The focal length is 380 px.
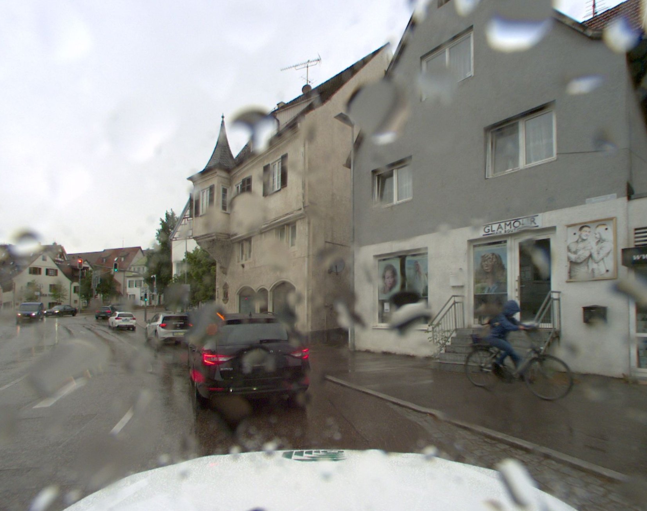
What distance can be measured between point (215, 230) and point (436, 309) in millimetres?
13684

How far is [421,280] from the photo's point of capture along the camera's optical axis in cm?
1185

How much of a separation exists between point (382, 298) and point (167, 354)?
33.8ft

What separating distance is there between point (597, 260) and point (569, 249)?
58cm

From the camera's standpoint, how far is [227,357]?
501 centimetres

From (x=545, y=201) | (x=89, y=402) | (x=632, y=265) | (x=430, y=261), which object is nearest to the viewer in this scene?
(x=89, y=402)

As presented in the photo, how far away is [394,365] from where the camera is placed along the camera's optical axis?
11.9 meters

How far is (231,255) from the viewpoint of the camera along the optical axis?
2188 centimetres

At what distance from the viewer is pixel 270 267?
18.3 m

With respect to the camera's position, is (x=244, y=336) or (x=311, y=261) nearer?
(x=244, y=336)

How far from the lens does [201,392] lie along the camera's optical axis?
15.9 ft

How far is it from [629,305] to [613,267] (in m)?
0.87

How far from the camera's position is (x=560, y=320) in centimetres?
864

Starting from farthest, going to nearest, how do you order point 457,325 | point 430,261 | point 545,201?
1. point 430,261
2. point 457,325
3. point 545,201

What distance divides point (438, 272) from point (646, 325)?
15.6 feet

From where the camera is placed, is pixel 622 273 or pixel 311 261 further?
pixel 311 261

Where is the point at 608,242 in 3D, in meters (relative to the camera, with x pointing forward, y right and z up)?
(8.32, 5.93, 0.23)

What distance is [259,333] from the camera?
5220 mm

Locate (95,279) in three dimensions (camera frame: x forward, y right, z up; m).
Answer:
(60.45, -37.30, -3.80)

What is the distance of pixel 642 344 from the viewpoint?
749 centimetres

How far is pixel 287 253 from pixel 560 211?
1077 cm

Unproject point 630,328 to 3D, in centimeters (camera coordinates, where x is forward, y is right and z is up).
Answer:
(755, 595, -142)

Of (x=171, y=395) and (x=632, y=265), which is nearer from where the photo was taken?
(x=171, y=395)
